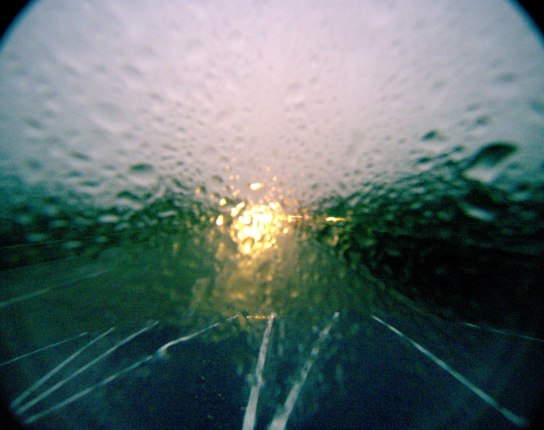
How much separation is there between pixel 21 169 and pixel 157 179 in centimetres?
4351

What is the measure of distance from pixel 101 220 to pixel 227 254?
6931 cm

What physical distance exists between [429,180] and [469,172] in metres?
4.11

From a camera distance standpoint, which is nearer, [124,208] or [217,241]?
[217,241]

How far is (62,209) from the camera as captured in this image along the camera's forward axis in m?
45.1

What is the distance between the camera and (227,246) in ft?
34.5

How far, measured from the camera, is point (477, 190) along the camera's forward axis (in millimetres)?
20735

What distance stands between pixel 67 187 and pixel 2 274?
62594 millimetres

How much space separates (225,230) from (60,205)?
4990cm

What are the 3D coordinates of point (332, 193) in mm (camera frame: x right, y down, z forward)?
(20022, -8029, 64253)

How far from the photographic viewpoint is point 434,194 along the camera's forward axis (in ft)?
90.7

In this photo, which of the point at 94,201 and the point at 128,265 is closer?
the point at 128,265

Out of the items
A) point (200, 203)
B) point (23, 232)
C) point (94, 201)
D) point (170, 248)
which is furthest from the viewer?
point (94, 201)

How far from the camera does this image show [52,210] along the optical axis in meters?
46.2

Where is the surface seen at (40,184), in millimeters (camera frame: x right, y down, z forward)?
(-57326, -8112, 47116)

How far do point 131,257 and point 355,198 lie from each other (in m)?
48.6

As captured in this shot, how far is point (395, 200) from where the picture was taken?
119 ft

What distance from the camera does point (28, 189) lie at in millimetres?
41857

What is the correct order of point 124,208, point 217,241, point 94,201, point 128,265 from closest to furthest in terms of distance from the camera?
1. point 128,265
2. point 217,241
3. point 124,208
4. point 94,201

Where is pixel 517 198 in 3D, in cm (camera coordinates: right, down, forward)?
(2064, -154, 1612)

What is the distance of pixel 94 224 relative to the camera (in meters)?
56.6

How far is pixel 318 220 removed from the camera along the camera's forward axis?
1630 cm

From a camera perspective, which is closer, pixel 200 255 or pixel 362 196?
pixel 200 255
